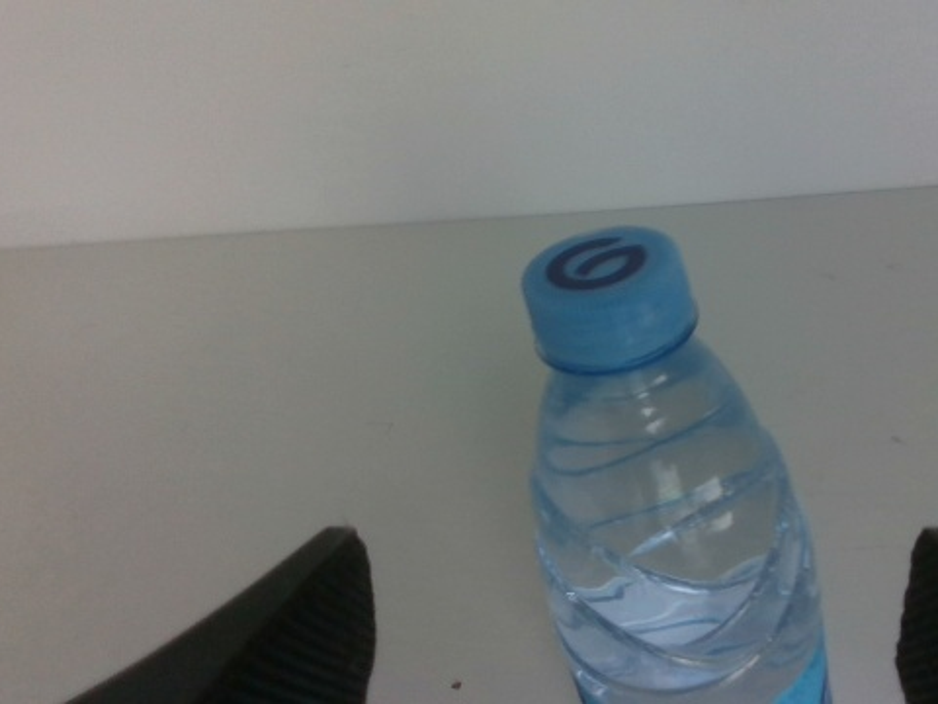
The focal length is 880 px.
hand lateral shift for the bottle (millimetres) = 10 to the right
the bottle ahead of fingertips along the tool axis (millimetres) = 49
